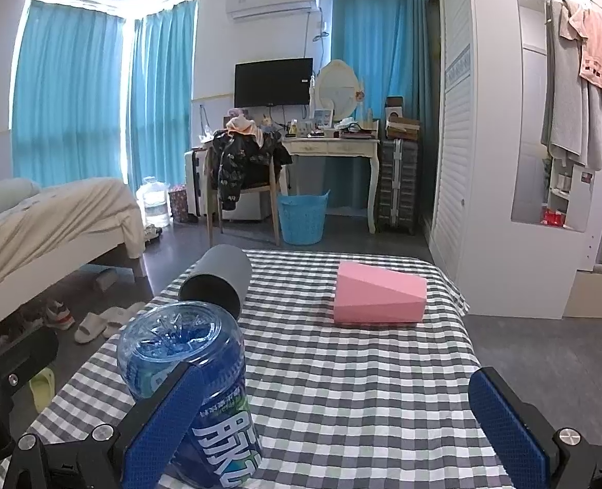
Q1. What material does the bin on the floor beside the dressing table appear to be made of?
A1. The bin appears to be made of plastic.

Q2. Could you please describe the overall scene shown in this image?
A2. The view looks across a surface covered with a black and white checked cloth, on which a blue bottle, a grey cylindrical object and a pink angular object rest. Behind it is a bedroom with a bed on the left, a dressing table with a mirror, a wall-mounted screen and teal curtains. Clothes hang on the right, and dark gripper fingers are visible at the lower edges.

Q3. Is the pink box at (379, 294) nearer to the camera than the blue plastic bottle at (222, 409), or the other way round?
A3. The blue plastic bottle.

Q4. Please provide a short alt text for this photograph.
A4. A robot gripper's view of several objects on a checked cloth in a furnished bedroom.

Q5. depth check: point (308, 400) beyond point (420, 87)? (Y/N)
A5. N.

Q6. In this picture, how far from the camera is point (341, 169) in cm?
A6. 267.0 centimetres.

